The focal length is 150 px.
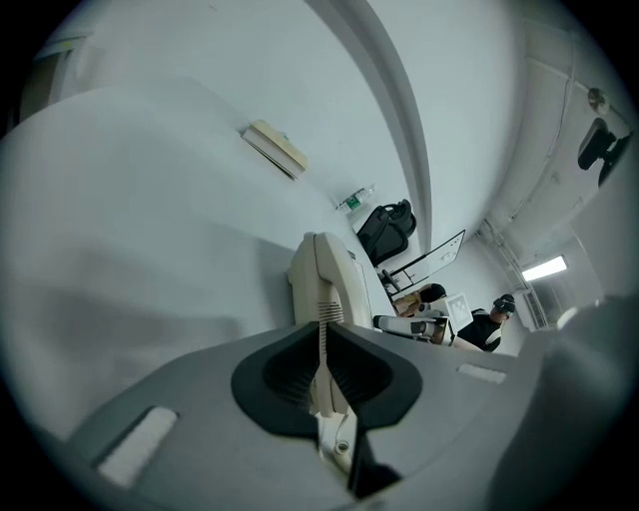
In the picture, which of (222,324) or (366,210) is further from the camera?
(366,210)

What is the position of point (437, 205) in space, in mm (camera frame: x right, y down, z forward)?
(1325, -553, 1434)

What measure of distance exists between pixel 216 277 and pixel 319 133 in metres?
0.938

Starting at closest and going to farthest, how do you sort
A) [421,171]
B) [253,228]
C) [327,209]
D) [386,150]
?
[253,228] < [327,209] < [386,150] < [421,171]

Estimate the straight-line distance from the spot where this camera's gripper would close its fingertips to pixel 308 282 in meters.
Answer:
0.052

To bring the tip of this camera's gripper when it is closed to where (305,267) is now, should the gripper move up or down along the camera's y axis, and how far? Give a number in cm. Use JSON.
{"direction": "up", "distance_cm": 3.8}

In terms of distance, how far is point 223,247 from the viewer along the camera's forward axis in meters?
0.157

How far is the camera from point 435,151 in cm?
88.1

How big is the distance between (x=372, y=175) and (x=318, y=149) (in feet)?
1.669

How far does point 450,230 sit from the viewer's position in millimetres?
2012

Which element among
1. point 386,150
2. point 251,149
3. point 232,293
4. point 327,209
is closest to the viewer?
point 232,293

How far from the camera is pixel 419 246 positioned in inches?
95.55

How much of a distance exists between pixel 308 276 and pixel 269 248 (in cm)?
10.4

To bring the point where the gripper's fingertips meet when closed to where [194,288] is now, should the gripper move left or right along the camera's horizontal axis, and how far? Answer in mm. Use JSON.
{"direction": "left", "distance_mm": 121}

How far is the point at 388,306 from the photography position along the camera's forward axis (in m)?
0.596

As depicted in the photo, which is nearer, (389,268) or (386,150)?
(386,150)

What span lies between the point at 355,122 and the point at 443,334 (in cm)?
107.4

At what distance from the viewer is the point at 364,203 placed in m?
1.320

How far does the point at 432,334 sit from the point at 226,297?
0.321m

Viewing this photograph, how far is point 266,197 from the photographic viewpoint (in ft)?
0.972

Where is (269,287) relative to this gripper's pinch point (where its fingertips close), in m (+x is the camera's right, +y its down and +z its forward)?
(-0.075, -0.009, 0.074)

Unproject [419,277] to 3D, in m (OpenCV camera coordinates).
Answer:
(1.690, 0.426, 2.322)

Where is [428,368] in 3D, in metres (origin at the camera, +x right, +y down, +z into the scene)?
(0.045, 0.049, 0.047)

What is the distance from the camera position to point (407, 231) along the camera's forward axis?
108.8 cm

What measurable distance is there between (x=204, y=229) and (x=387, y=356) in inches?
7.94

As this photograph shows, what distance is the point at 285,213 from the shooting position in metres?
0.326

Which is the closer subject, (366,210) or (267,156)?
(267,156)
